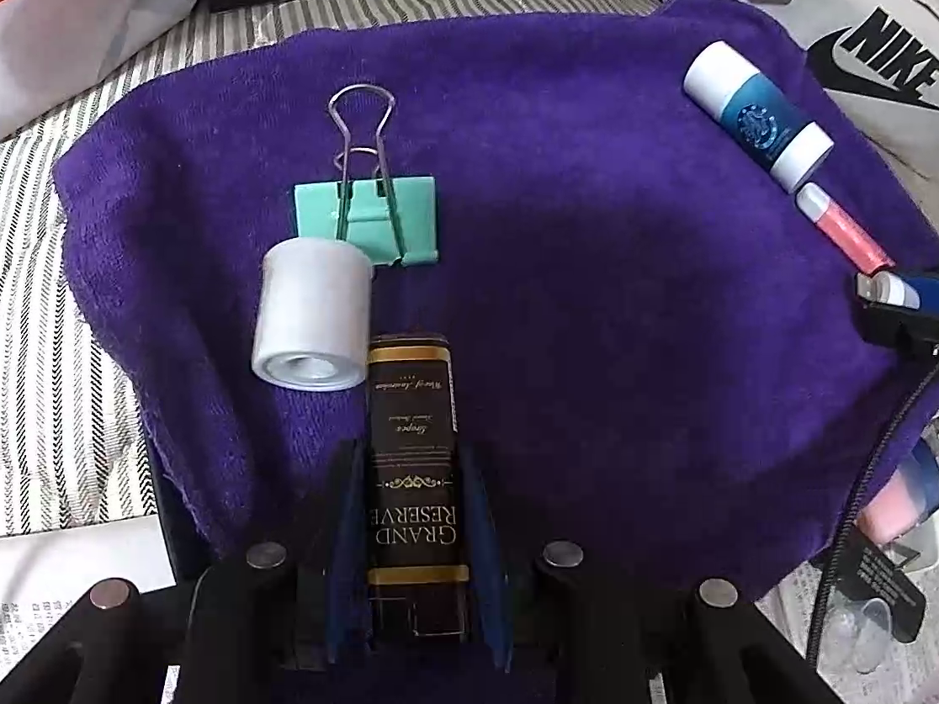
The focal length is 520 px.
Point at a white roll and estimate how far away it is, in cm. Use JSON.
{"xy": [314, 315], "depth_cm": 11.9}
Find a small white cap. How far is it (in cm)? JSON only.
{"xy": [720, 69], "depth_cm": 18.6}
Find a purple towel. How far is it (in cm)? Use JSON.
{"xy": [664, 373], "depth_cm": 14.6}
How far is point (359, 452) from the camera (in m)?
0.12
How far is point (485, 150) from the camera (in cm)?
18.2
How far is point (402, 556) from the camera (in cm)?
10.7
